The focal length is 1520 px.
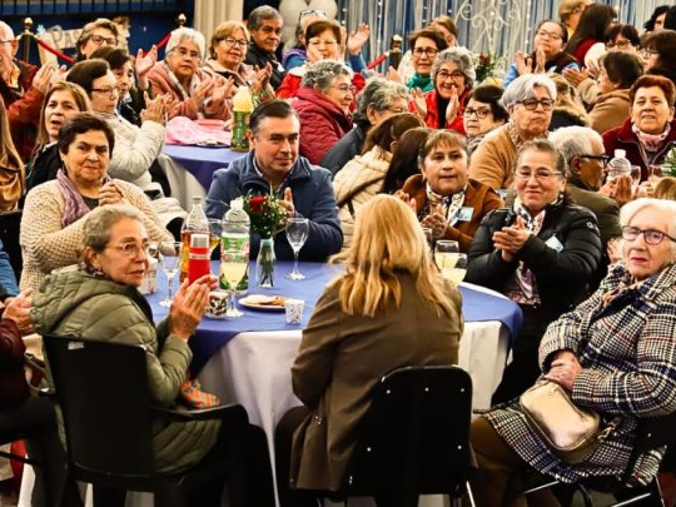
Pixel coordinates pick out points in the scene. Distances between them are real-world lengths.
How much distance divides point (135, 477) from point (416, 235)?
103cm

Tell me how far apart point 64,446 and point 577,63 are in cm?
733

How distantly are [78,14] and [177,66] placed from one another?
408 cm

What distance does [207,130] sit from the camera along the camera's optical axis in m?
8.82

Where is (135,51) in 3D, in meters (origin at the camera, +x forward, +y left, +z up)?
(13.67, 1.82, 1.81)

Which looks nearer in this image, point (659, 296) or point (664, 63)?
point (659, 296)

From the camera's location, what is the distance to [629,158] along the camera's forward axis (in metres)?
7.51

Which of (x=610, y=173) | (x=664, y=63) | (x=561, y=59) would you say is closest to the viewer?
(x=610, y=173)

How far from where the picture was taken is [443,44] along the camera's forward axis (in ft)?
34.0

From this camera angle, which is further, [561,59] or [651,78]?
[561,59]

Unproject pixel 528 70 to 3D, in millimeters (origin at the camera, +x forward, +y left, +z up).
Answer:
(10211, -1275, 1221)

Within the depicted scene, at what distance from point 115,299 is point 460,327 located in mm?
973

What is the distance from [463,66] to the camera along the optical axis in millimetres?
8854

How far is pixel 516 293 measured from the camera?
5539 millimetres

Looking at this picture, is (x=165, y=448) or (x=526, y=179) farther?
(x=526, y=179)

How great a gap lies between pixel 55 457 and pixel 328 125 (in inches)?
152

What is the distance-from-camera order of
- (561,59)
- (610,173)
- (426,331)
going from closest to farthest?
1. (426,331)
2. (610,173)
3. (561,59)

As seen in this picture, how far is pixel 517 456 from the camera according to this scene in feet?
15.1

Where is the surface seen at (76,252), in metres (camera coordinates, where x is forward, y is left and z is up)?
(4.92, 0.85, 0.00)

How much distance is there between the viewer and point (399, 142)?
6.32 meters

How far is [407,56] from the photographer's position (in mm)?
11569

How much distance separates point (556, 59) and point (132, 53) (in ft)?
14.8

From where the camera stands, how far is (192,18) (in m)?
14.2
